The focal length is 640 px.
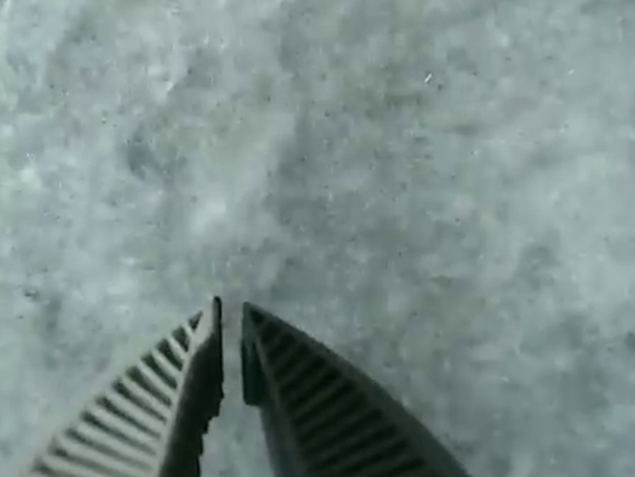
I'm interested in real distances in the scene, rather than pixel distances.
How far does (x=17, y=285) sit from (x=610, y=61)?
147 mm

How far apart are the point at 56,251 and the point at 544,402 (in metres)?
0.112

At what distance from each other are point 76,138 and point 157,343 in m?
0.062

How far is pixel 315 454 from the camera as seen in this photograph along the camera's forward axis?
9.1 centimetres

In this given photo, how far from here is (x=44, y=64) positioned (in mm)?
154

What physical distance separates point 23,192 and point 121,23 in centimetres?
4.8

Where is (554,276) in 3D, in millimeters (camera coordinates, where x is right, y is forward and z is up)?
(52, 145, -9)

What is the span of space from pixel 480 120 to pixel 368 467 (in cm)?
9.3

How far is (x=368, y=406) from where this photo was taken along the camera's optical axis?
0.100 m

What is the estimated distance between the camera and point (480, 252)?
0.478 ft

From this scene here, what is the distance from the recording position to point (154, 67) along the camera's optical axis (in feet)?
0.506

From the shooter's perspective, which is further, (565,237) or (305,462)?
(565,237)

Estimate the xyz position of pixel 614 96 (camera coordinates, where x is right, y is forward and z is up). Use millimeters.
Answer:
(70, 156, 34)

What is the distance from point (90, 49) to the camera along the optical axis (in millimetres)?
155

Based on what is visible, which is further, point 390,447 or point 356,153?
point 356,153

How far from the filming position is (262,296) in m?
0.142

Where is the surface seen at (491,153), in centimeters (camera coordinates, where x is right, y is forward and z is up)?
(4.0, 15.1, 2.0)

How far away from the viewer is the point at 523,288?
0.472 ft

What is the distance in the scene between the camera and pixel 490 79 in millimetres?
156

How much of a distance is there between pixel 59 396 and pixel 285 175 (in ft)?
0.228

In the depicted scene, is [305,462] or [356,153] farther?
[356,153]
